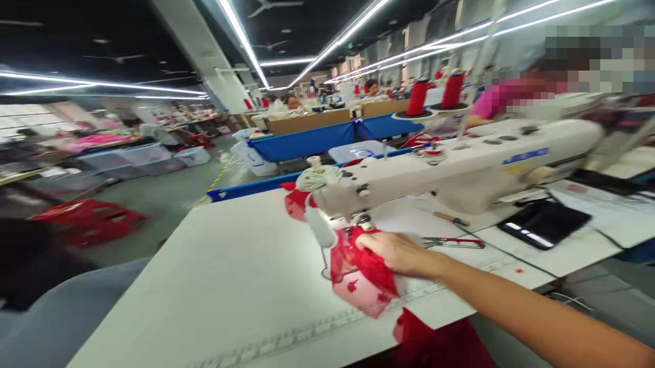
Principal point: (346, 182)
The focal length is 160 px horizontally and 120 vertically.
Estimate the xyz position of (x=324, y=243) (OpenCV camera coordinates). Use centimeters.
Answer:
(-2.8, 10.4, 20.9)

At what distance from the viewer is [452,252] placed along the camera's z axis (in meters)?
0.306

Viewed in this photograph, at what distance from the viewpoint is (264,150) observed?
59.26 inches

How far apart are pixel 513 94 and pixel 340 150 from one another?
1232mm

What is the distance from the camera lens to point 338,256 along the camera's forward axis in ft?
1.082

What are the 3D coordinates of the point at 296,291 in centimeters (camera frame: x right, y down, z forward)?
(-8.6, 25.4, 28.5)

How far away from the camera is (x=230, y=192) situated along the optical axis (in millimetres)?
679

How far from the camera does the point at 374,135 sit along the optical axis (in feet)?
6.306

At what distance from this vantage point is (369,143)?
1340mm

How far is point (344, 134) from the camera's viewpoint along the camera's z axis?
1706 mm

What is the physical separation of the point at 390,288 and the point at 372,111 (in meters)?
1.880

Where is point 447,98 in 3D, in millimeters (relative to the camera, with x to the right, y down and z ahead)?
(304, -334, 487)

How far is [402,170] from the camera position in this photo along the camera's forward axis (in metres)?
0.232

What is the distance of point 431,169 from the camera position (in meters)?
0.240

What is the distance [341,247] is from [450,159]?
0.986ft

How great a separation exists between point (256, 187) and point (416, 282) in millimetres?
656

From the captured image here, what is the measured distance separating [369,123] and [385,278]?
1881 millimetres
